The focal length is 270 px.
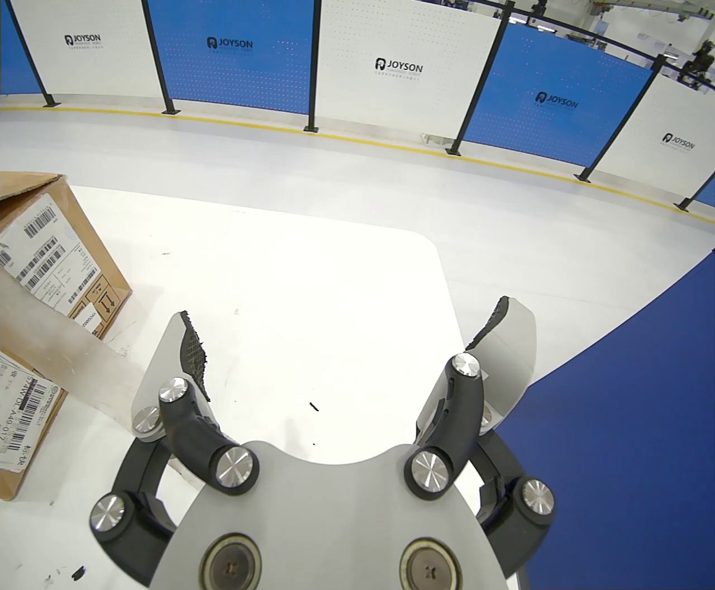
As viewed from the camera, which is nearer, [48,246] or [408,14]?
[48,246]

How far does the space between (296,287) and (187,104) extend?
310.2cm

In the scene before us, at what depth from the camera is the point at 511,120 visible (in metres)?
2.286

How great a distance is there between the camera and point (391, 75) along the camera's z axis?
217.6 cm

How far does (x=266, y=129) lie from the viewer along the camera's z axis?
8.036 feet

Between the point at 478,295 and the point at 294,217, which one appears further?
the point at 478,295

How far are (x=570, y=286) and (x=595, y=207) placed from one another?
1420 mm

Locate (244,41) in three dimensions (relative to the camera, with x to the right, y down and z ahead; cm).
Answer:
(-73.0, -210.0, 210.5)

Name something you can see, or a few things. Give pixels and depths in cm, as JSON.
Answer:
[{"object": "box", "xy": [53, 262], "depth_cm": 24.1}]

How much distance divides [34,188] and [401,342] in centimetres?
38.9

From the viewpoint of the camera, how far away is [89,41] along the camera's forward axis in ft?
7.085

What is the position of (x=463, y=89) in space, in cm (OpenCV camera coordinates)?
(112.8, -178.3, 217.3)

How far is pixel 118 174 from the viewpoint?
1.783 meters

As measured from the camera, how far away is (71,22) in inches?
80.52

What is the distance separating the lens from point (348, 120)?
2.472 metres

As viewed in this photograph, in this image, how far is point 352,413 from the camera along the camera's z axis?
284 millimetres

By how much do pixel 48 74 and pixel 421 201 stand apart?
3.742m

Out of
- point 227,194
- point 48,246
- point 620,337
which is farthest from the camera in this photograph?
point 227,194
